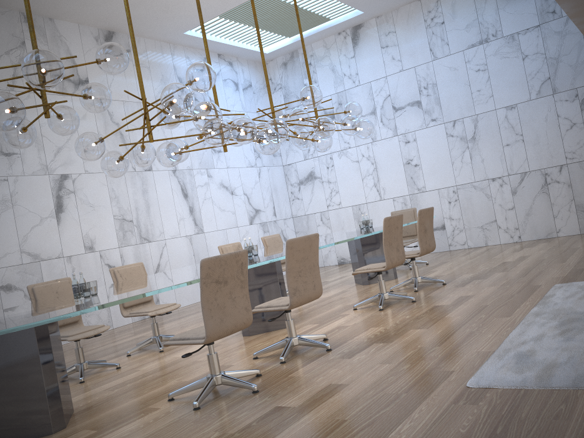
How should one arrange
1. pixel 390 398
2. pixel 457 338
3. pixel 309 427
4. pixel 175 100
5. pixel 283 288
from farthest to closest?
pixel 283 288
pixel 175 100
pixel 457 338
pixel 390 398
pixel 309 427

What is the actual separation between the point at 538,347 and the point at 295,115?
4.52m

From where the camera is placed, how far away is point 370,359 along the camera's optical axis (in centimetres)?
418

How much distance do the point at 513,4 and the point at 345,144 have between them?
424cm

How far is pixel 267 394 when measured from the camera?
12.5 ft

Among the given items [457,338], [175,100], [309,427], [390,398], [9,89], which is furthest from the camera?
[9,89]

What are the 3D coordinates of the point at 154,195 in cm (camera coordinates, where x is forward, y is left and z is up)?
(986, 244, 42)

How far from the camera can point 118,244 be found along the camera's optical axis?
909cm

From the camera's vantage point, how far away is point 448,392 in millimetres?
3190

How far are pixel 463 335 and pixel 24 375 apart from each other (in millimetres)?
3223

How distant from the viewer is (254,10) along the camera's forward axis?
23.3ft

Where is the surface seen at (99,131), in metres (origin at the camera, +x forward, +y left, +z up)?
(9.12, 3.17, 1.44)

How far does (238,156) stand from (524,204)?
5795 millimetres

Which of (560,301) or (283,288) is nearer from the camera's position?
(560,301)

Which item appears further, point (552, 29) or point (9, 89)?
point (552, 29)

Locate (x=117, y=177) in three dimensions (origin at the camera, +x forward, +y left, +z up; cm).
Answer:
(572, 180, 43)

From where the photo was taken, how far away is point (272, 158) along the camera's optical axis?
42.2ft

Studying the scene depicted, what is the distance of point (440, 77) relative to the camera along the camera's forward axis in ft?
35.4

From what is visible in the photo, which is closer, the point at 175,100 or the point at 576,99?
the point at 175,100

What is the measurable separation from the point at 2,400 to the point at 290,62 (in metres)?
10.4

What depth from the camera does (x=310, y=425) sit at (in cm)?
307

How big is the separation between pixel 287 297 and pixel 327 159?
772cm

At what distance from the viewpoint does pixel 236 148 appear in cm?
1188
